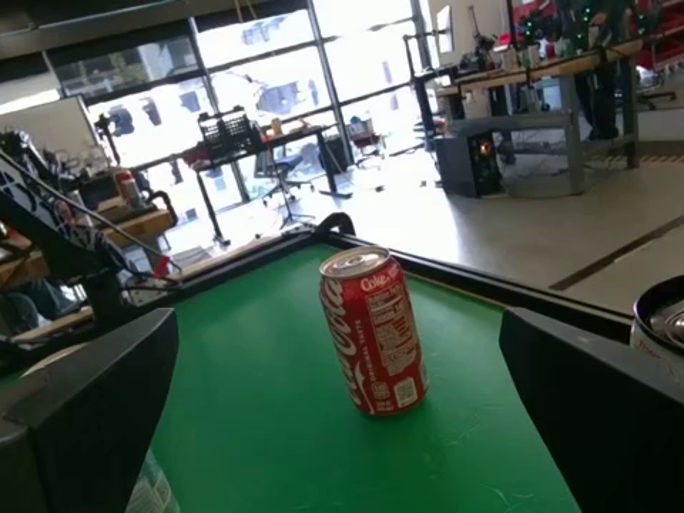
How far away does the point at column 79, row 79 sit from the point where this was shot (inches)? The camera is 152.6in from the point at column 79, row 79.
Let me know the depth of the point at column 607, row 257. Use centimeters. 216.8cm.
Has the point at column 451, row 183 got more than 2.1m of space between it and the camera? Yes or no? yes
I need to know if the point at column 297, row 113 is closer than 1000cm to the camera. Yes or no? yes
